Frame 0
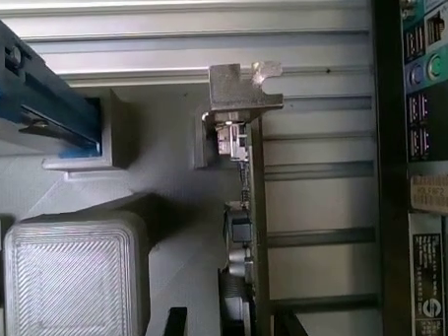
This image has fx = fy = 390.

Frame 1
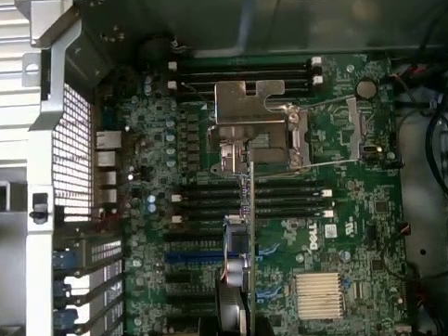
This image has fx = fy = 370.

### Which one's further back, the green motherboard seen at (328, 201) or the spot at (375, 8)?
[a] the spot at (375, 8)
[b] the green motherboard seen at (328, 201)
[b]

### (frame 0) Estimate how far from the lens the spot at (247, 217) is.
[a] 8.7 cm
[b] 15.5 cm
[b]

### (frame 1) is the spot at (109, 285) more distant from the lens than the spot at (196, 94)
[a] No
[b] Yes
[a]

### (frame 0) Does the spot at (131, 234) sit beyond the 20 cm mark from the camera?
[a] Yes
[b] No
[b]

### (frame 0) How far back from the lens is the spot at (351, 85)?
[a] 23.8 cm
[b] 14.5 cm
[a]

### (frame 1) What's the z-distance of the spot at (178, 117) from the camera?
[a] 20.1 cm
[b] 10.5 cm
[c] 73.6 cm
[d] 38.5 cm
[d]

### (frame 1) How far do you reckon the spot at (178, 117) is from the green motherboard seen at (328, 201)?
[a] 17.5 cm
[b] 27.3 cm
[a]

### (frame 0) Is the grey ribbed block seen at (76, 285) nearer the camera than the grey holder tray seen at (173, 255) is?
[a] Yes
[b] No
[a]

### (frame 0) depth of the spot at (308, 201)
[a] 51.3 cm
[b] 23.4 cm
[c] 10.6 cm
[b]

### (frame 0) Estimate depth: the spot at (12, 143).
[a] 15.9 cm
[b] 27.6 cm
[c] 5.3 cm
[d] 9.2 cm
[a]

